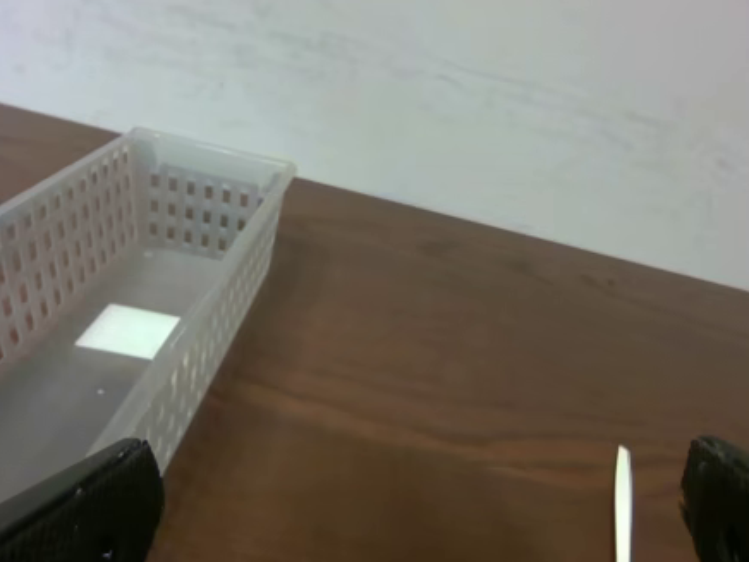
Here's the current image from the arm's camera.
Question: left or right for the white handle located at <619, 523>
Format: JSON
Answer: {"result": "right"}

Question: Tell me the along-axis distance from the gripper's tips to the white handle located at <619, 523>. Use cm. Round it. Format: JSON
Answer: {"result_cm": 16}

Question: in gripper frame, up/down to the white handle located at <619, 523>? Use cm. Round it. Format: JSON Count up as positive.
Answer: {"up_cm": -18}

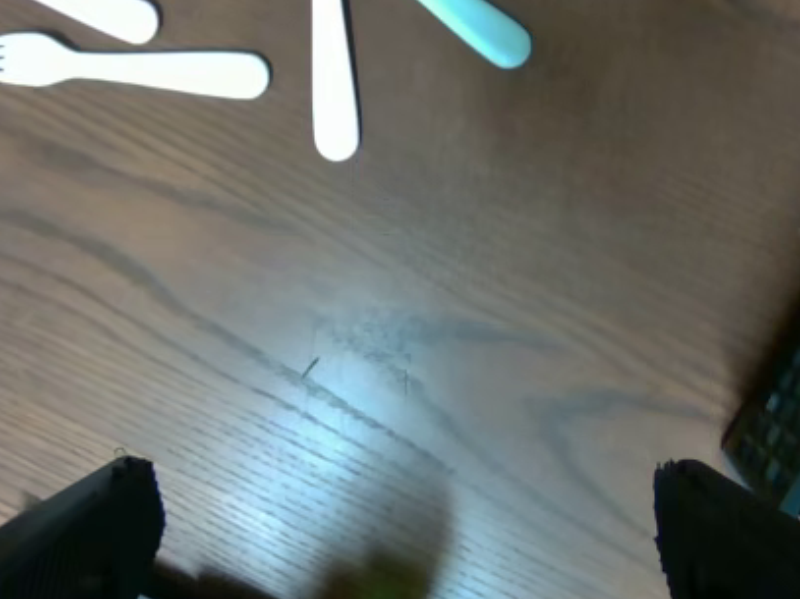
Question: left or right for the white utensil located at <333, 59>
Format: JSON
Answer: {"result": "left"}

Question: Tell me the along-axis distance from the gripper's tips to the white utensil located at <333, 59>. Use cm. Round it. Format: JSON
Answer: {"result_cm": 26}

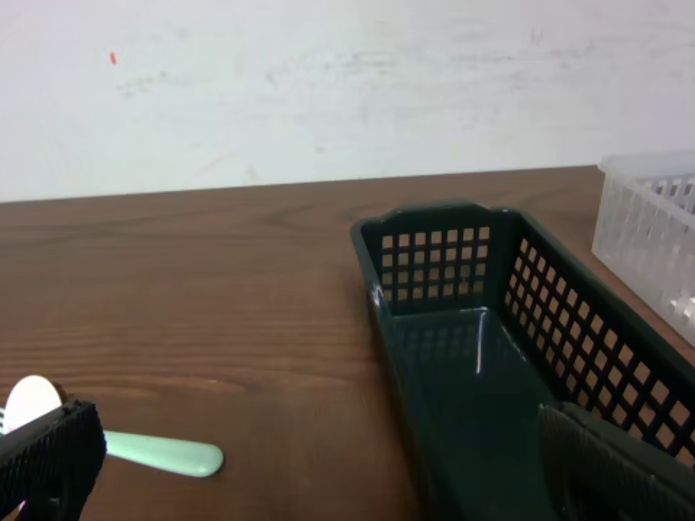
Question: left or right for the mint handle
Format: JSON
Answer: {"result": "left"}

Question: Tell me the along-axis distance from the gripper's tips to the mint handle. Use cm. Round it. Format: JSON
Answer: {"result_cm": 13}

